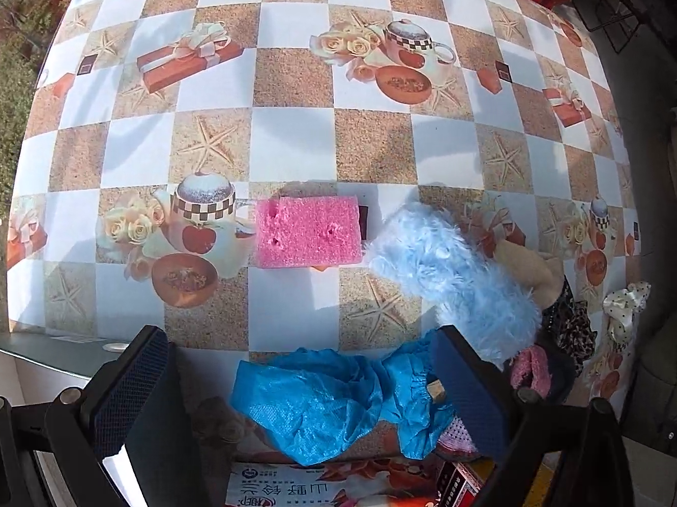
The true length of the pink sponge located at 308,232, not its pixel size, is 6.9 centimeters.
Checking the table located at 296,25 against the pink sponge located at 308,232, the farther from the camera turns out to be the table.
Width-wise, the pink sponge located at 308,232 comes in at 4.6 centimeters.
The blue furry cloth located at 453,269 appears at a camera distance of 17.9 centimeters.
